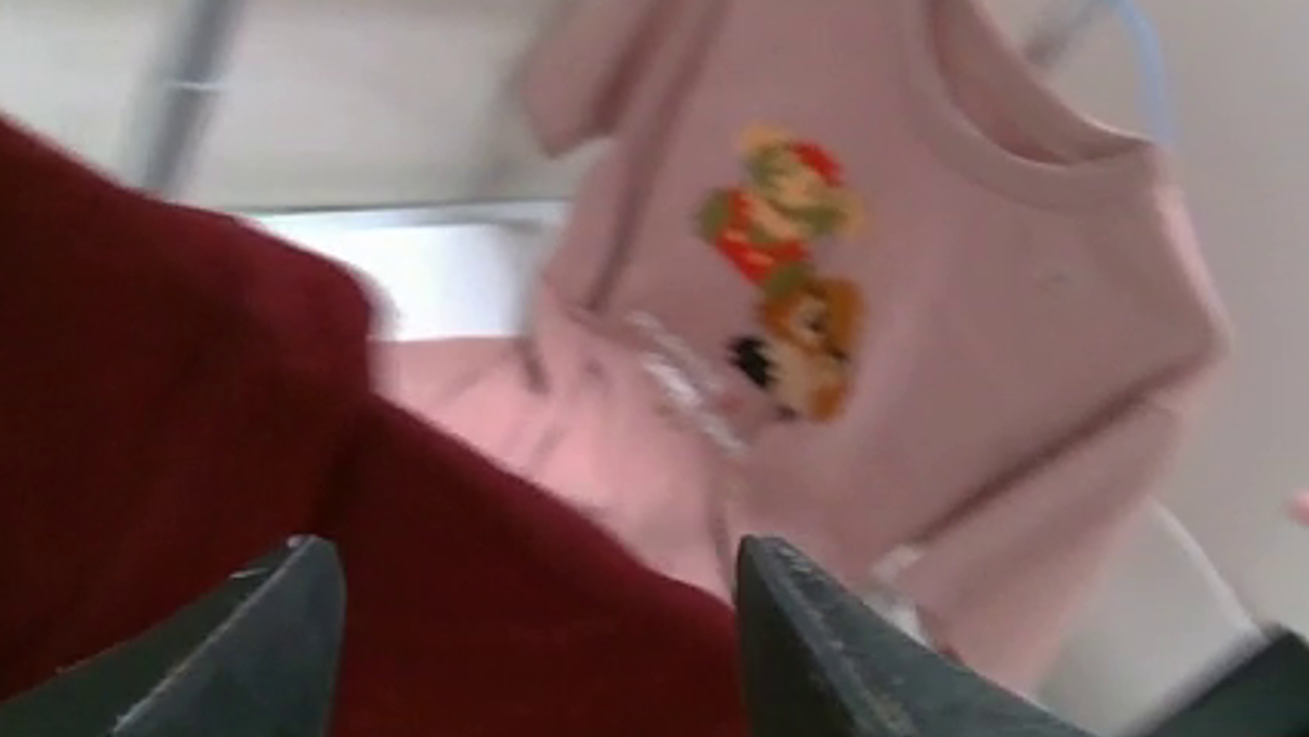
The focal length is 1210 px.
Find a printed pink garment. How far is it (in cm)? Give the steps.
Location: (871, 308)
Edge pixels: (526, 71), (1169, 450)
Size in the image = sqrt((1169 - 526)^2 + (450 - 71)^2) = 746 px
Physical size: about 47.6 cm
Depth = focal length * physical size / size in the image = 1210 * 47.6 / 746 = 77.2 cm
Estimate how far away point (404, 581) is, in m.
0.206
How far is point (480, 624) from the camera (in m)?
0.207
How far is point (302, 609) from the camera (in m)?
0.131
